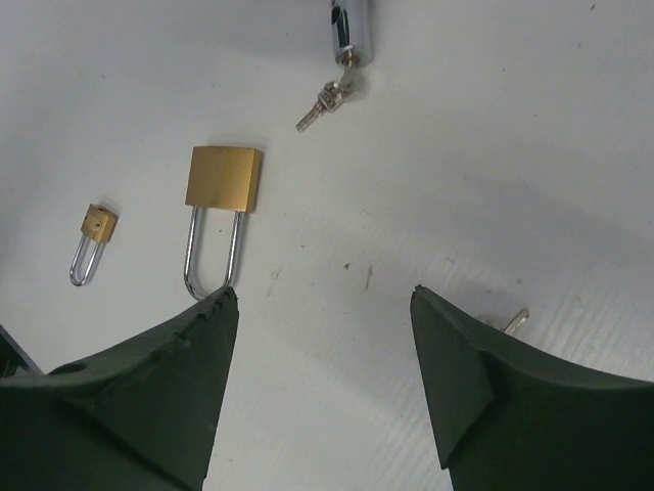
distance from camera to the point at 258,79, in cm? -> I'd say 29.7 centimeters.
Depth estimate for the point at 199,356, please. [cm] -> The depth is 10.4 centimeters.
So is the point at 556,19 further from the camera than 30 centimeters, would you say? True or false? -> False
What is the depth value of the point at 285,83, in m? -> Somewhere near 0.287 meters.
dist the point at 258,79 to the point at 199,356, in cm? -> 24.8 centimeters
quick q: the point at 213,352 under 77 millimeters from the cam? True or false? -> False
